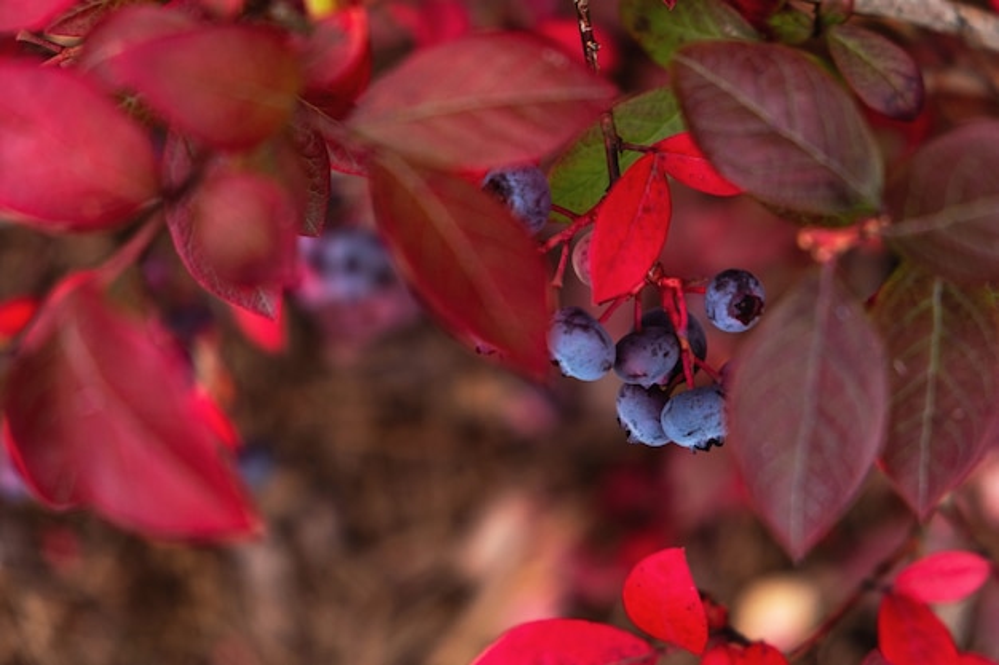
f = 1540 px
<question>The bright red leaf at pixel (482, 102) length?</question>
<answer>approx. 3.9cm</answer>
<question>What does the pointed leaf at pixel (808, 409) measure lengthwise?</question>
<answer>approx. 4.3cm</answer>
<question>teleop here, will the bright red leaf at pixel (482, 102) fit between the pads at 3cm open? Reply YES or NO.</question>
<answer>YES</answer>
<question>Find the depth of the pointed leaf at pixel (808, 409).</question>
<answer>approx. 22.6cm</answer>
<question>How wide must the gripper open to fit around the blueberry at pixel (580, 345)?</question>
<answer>approx. 1.0cm</answer>
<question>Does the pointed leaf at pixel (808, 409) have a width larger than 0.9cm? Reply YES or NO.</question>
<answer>YES</answer>
